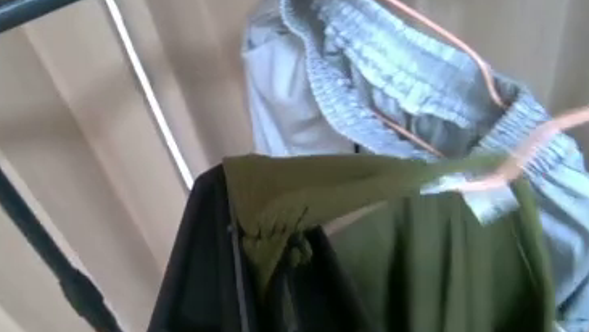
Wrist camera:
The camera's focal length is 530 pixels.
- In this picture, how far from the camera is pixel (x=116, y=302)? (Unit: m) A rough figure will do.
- around 0.94 metres
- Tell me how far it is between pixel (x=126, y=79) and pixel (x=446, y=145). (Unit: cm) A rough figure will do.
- around 42 centimetres
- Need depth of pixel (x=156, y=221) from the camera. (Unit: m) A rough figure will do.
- around 0.88 metres
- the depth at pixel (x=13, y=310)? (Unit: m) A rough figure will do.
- around 0.86 metres
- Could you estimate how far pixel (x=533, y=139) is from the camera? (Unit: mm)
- around 326 millimetres
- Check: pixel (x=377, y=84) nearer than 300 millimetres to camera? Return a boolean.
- false
